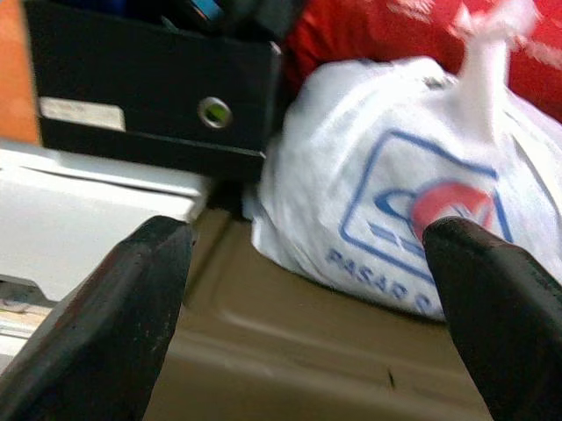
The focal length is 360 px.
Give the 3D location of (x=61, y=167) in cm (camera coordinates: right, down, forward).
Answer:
(-20.5, -3.7, 33.3)

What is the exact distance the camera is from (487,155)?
0.876 ft

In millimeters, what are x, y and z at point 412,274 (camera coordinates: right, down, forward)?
(104, 54, 283)

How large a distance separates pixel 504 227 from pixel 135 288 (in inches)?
11.07

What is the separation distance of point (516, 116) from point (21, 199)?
45.1cm

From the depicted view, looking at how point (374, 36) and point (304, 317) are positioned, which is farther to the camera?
point (374, 36)

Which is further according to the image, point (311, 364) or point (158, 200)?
point (158, 200)

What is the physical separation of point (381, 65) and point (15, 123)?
1.139ft

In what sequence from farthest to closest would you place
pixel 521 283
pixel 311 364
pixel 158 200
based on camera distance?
pixel 158 200, pixel 311 364, pixel 521 283

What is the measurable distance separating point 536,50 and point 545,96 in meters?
0.047

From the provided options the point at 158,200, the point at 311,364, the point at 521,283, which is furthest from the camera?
the point at 158,200

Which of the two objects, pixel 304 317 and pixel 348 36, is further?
pixel 348 36

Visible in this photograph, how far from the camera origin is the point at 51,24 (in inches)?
10.81

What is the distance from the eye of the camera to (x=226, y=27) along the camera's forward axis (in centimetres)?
27.1

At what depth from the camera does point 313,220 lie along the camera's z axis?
0.972ft

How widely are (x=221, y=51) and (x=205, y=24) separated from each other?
0.022 metres

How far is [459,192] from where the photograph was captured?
10.65 inches

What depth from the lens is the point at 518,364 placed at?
0.216 ft

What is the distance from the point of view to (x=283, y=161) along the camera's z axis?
1.070 ft

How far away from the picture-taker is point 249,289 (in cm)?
29.6

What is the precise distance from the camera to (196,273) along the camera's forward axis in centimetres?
29.6

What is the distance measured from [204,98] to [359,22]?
185 mm

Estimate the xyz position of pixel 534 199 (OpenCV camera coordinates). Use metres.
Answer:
(0.191, -0.005, 0.268)
